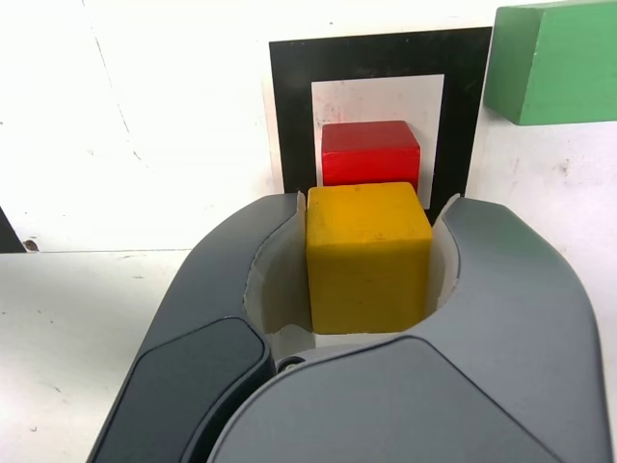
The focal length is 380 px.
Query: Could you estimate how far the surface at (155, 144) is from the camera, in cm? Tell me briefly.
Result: I'd estimate 19.6 centimeters.
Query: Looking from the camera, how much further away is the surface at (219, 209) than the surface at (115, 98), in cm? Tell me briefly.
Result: About 3.0 centimeters.
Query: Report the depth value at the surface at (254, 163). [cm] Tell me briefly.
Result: It's 19.9 centimeters away.
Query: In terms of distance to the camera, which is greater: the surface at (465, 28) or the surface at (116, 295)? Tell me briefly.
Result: The surface at (116, 295) is the farther one.
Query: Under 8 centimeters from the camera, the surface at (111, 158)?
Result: No
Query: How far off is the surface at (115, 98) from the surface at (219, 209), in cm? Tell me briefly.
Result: It's about 7.6 centimeters.
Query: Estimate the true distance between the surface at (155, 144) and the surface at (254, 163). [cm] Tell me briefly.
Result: 5.3 centimeters or so.
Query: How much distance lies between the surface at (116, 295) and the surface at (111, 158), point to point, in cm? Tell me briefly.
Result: approx 10.1 centimeters
